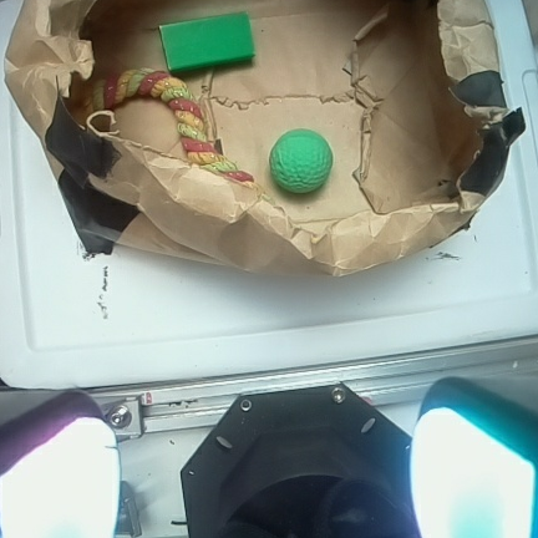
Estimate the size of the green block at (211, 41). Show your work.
Actual span: about 6.2 cm
Edges: (163, 49), (252, 36)
Span in pixels = sqrt((252 - 163)^2 + (49 - 36)^2) = 90 px
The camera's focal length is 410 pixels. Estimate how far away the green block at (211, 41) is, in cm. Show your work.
Depth = focal length * actual span / span in pixels = 410 * 6.2 / 90 = 28.2 cm
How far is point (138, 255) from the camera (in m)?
0.288
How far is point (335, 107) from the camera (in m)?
0.294
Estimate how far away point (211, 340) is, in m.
0.284
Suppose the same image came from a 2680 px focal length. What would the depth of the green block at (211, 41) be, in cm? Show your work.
Depth = focal length * actual span / span in pixels = 2680 * 6.2 / 90 = 184.6 cm
